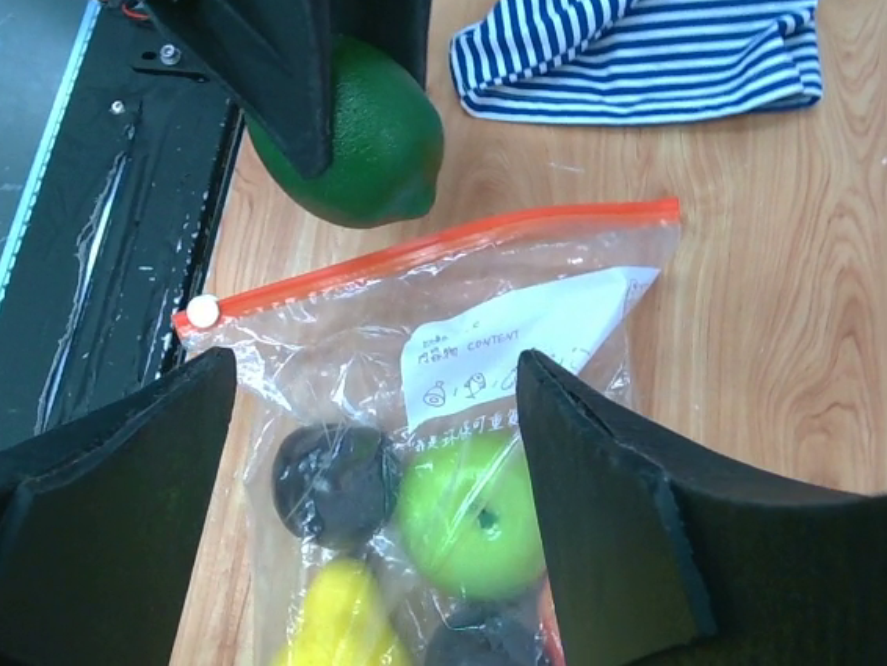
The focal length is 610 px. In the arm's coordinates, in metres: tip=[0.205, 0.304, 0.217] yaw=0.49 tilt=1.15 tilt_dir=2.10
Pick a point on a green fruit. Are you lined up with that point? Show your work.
Green fruit: at (378, 180)
Spot straight below the gripper: (405, 413)
Offset right in the image ≈ -0.006 m
Offset up in the image ≈ 0.074 m
Image right, in the arm's axes = (cos(yaw), sin(yaw)) = (cos(0.49), sin(0.49)) = (0.882, 0.471)
Image up, in the arm's axes = (-sin(yaw), cos(yaw)) = (-0.471, 0.882)
Move = offset right × image right + offset up × image up = -0.006 × (0.882, 0.471) + 0.074 × (-0.471, 0.882) = (-0.040, 0.062) m
Target = tip + move = (0.205, 0.304) + (-0.040, 0.062) = (0.165, 0.366) m
Distance to move = √((-0.040)² + 0.062²) = 0.074 m
Lined up (within 0.02 m)? 0.074 ≥ 0.02, so no
